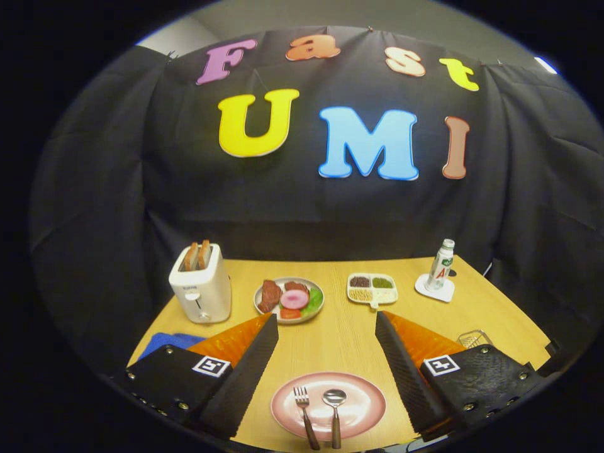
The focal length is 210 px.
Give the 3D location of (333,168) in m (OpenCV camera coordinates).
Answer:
(0.107, -0.239, 0.710)

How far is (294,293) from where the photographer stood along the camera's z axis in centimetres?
59.2

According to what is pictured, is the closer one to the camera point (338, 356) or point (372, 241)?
point (338, 356)

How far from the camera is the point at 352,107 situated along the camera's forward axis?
0.63 meters

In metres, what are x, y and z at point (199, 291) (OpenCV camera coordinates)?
(-0.250, 0.171, 0.426)

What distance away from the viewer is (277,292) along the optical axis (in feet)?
1.96

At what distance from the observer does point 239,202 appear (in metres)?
0.77

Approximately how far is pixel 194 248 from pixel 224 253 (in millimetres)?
317

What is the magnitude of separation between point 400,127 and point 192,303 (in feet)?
3.05

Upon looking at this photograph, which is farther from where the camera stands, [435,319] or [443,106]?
[443,106]

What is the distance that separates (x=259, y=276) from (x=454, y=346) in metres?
0.74

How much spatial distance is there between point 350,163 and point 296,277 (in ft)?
1.69

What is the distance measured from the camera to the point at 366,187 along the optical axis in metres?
0.72

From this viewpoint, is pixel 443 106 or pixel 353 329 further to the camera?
pixel 443 106

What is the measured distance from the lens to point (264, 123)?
670 mm

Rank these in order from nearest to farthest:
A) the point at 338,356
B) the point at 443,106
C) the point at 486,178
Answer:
the point at 338,356, the point at 443,106, the point at 486,178

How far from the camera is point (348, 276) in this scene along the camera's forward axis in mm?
739

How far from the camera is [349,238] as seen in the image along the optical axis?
0.80 meters

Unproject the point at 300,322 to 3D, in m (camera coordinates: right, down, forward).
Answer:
(-0.012, 0.297, 0.505)

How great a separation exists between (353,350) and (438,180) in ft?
2.51

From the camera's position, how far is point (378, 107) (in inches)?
24.16

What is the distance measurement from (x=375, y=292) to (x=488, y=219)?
73.6 centimetres

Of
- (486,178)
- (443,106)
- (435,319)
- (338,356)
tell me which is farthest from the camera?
(486,178)
